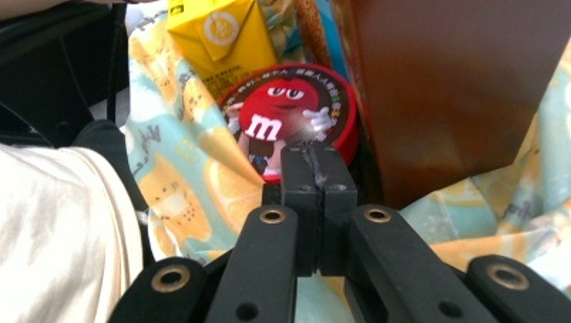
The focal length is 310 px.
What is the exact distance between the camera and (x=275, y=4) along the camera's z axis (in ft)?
0.81

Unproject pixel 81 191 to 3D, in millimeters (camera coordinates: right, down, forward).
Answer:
(-143, 21, 217)

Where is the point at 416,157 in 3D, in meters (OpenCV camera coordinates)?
(0.046, -0.002, 0.109)

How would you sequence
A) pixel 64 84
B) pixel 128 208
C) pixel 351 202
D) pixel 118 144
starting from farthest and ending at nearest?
pixel 64 84 > pixel 118 144 > pixel 128 208 > pixel 351 202

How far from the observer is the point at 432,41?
0.238 feet

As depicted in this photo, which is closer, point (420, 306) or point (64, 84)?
point (420, 306)

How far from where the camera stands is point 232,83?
0.497ft

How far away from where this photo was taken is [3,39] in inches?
12.46

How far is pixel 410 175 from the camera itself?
0.12 m

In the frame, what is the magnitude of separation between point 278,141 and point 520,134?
0.281 feet

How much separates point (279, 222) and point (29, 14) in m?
0.40

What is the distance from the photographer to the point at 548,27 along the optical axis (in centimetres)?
7.3

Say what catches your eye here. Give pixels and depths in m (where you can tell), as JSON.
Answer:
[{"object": "light sleeve", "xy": [51, 228], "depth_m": 0.187}, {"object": "cloth", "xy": [194, 179]}, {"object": "brown box", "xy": [457, 78], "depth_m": 0.083}, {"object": "tin", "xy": [286, 108], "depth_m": 0.123}]

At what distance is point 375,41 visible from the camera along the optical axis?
0.233 ft

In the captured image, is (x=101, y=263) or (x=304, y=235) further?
(x=101, y=263)

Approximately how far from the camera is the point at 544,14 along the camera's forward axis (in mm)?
70

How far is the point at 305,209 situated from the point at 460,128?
0.06 meters
